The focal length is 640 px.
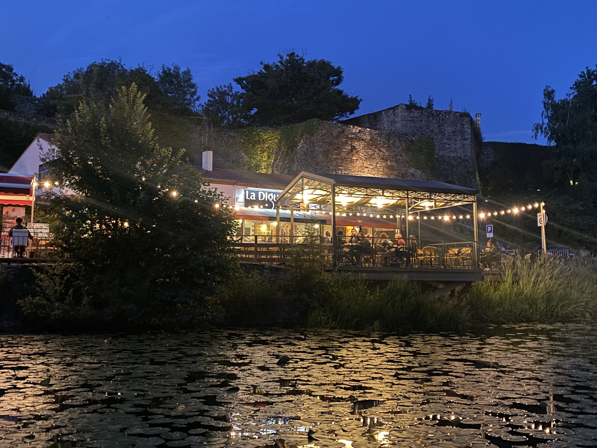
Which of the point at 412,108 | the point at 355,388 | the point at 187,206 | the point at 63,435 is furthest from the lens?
the point at 412,108

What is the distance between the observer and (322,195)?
17.8 m

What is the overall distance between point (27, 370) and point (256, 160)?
85.1 feet

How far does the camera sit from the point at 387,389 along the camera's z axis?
5846mm

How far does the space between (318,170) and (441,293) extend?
1662cm

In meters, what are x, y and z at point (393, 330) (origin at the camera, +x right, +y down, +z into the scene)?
(1.76, 1.98, 12.14)

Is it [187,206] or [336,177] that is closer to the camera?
[187,206]

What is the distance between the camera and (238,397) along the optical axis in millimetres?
5338

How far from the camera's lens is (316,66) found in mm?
39092

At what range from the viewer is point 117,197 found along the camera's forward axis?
11825mm

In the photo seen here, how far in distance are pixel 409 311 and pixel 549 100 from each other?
3467 cm

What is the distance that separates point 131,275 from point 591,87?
125 ft

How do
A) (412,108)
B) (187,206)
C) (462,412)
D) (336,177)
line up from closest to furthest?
(462,412) → (187,206) → (336,177) → (412,108)

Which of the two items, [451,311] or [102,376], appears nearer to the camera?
[102,376]

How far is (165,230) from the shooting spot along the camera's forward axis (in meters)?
11.9

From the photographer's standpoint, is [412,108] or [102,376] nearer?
[102,376]

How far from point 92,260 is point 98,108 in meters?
3.16

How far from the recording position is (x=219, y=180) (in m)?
23.0

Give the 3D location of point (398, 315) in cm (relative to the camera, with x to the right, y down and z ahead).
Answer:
(190, 173, 1241)

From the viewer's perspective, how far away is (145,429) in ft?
13.6

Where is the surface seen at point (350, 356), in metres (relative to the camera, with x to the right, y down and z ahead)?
(0.66, 1.66, 8.19)

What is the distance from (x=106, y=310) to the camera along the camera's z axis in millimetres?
11186

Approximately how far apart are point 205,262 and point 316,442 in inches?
310
